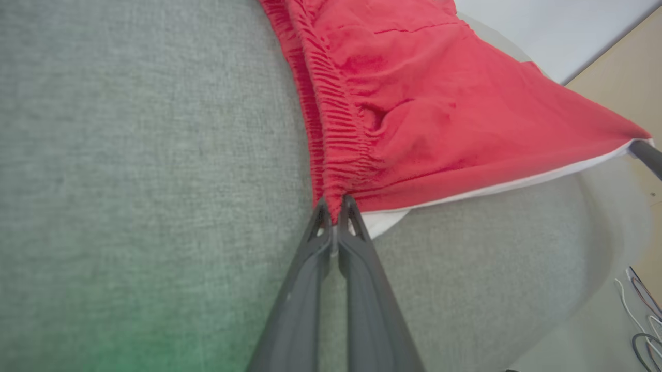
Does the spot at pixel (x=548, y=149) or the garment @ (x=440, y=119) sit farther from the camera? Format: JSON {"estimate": "spot at pixel (x=548, y=149)"}
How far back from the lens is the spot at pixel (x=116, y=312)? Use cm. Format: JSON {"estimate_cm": 6.7}
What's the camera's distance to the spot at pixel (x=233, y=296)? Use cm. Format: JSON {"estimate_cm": 8.0}
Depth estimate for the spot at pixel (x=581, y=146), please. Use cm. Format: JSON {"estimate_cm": 21.4}
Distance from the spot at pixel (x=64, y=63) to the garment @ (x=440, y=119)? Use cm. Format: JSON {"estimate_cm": 17.2}
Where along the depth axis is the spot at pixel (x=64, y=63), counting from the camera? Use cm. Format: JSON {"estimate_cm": 8.0}
